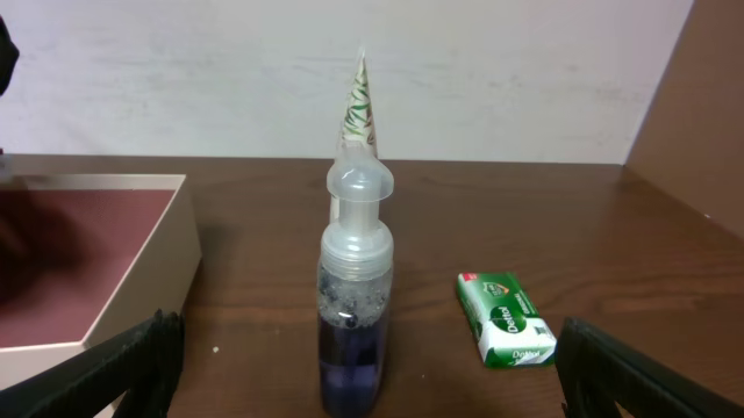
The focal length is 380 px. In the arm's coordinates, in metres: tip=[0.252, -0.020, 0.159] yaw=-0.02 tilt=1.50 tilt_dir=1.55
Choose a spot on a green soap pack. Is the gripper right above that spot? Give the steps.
Green soap pack: at (515, 338)
Spot straight below the gripper: below the image
Offset right in the image ≈ 0.111 m
Offset up in the image ≈ 0.135 m
Image right, in the arm's axes = (cos(yaw), sin(yaw)) = (cos(-0.02), sin(-0.02)) = (1.000, -0.020)
Image up, in the arm's axes = (-sin(yaw), cos(yaw)) = (0.020, 1.000)
Move = offset right × image right + offset up × image up = 0.111 × (1.000, -0.020) + 0.135 × (0.020, 1.000) = (0.114, 0.133) m
Goal = tip + move = (0.252, -0.020) + (0.114, 0.133) = (0.366, 0.113) m
Length of the move = √(0.114² + 0.133²) = 0.175 m
Lined up (within 0.02 m)? 0.175 ≥ 0.02, so no
